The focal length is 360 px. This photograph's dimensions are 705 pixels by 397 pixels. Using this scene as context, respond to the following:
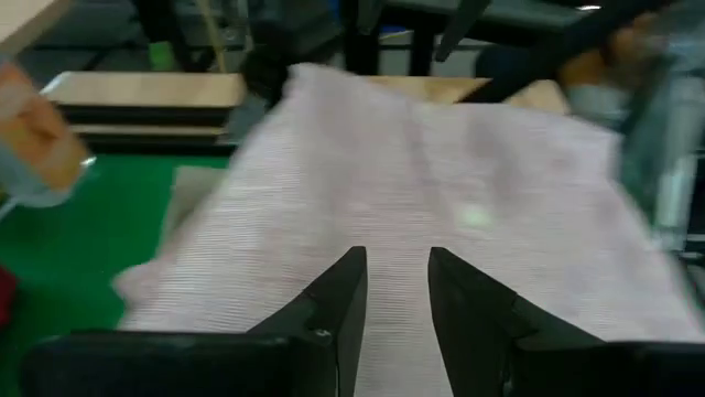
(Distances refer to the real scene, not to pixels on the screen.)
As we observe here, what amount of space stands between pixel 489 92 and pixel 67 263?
1.395 ft

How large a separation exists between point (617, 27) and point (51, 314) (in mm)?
515

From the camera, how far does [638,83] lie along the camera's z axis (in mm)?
284

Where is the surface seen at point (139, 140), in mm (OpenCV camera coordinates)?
(-257, -73, 421)

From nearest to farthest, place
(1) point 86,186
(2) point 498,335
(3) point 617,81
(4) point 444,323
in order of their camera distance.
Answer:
(2) point 498,335, (4) point 444,323, (3) point 617,81, (1) point 86,186

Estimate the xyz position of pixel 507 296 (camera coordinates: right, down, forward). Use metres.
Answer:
(0.031, 0.019, 0.073)

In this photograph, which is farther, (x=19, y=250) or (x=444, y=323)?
(x=19, y=250)

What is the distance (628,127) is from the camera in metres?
0.305

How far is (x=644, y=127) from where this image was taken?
30.6cm

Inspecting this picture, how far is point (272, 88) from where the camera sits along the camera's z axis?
328 mm

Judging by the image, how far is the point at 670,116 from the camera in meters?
0.306

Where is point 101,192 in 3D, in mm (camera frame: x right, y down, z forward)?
(-276, -10, 384)

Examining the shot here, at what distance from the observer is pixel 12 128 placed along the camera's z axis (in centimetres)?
31.7

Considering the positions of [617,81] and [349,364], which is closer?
[349,364]

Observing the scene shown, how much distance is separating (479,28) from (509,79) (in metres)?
0.247

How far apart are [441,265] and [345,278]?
1.04 inches

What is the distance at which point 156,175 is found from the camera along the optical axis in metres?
0.399

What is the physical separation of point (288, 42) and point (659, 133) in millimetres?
334

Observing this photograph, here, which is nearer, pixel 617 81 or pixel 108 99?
pixel 617 81

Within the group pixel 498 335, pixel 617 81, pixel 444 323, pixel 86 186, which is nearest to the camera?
pixel 498 335

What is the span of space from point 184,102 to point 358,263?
0.475 meters

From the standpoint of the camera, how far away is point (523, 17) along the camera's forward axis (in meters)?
0.486

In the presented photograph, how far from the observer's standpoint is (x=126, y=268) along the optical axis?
323 mm
